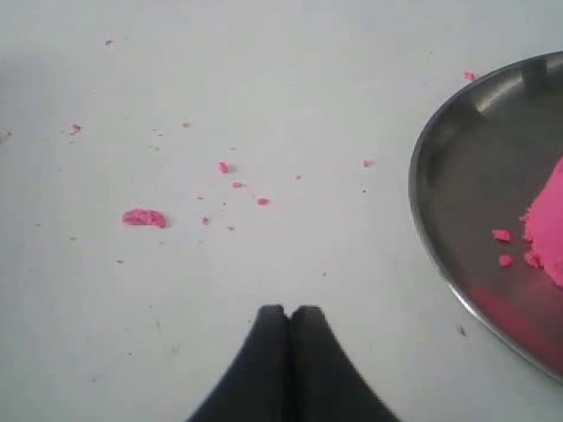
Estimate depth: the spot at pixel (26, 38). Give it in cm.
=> about 50.6 cm
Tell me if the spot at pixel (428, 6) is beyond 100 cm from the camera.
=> no
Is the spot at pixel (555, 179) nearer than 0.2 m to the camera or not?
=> no
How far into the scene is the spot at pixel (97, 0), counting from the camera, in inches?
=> about 21.3 in
